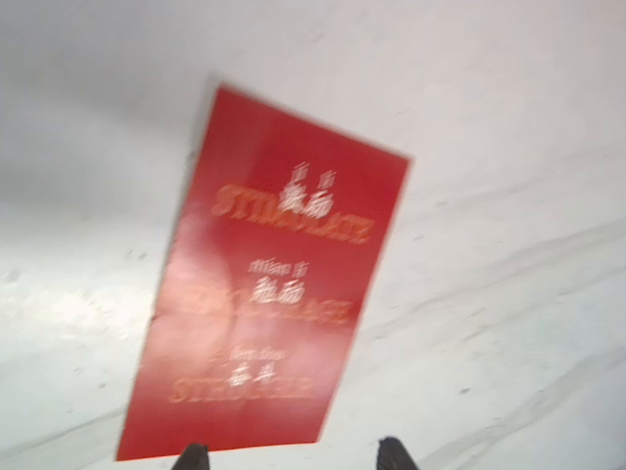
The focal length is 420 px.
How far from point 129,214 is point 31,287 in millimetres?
37

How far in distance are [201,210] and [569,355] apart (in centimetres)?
34.1

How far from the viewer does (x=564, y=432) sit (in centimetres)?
41.6

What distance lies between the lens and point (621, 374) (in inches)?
17.55

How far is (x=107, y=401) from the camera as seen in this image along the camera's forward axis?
154 millimetres

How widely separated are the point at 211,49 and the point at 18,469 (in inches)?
6.01

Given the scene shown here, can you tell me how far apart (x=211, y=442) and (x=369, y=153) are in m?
0.138

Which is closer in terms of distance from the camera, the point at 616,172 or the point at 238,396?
the point at 238,396

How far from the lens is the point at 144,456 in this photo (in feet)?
0.562

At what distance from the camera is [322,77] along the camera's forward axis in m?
0.159

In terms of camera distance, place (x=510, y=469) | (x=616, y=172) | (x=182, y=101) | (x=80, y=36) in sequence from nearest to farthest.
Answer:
(x=80, y=36), (x=182, y=101), (x=616, y=172), (x=510, y=469)

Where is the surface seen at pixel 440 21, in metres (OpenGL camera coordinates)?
(0.053, 0.085, -0.180)

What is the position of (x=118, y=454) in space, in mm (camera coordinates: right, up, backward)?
(-78, -81, -164)

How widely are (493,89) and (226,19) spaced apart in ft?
0.459

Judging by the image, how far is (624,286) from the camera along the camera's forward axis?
0.378m

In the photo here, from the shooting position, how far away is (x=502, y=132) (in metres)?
0.225

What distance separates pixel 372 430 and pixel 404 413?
24 mm

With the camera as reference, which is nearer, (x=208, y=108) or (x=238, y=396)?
(x=208, y=108)

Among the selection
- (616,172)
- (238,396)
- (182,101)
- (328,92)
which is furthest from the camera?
(616,172)

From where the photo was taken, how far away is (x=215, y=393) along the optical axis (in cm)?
18.0

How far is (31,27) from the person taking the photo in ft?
0.347

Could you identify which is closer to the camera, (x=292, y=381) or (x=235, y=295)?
(x=235, y=295)

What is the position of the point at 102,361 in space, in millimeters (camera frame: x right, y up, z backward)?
(-76, -43, -148)
